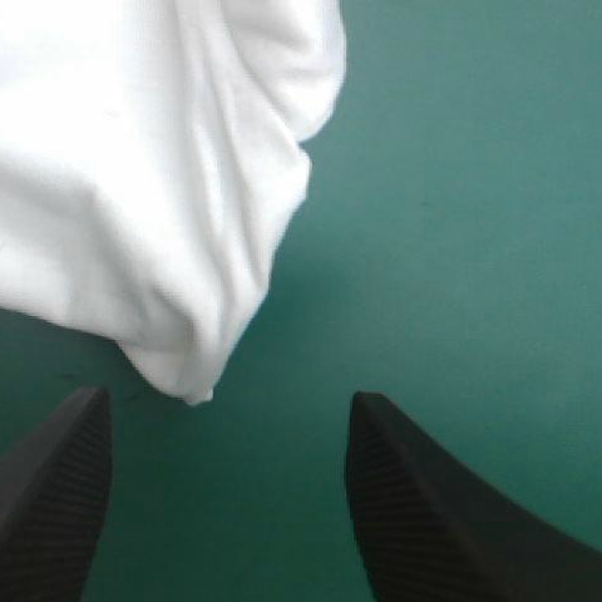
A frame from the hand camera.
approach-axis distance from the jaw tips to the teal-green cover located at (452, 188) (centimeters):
7.4
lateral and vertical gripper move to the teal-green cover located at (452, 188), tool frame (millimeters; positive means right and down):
[65, -32]
